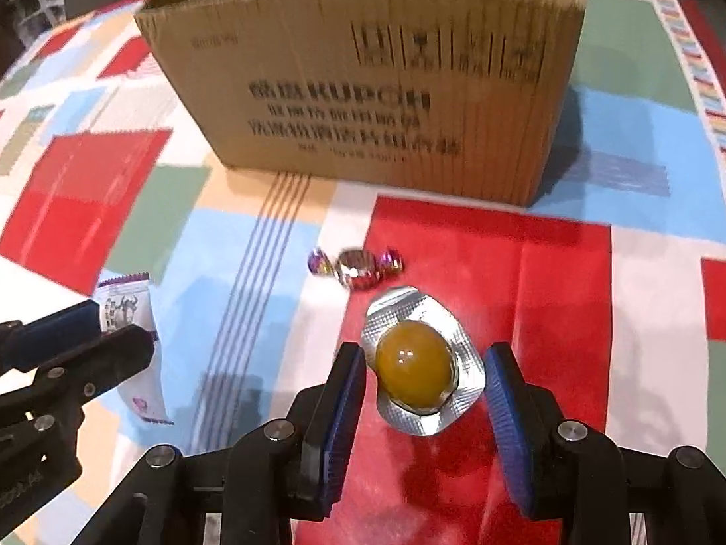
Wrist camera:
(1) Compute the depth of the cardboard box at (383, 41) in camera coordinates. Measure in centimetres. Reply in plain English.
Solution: In this image, the depth of the cardboard box at (383, 41) is roughly 16.0 cm.
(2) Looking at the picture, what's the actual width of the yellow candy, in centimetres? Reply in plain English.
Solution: The true width of the yellow candy is 2.5 cm.
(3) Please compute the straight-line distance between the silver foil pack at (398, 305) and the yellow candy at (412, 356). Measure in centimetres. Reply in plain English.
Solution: The direct distance between the silver foil pack at (398, 305) and the yellow candy at (412, 356) works out to 1.9 cm.
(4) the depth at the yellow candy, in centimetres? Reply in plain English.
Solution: The yellow candy appears at a camera distance of 11.2 cm.
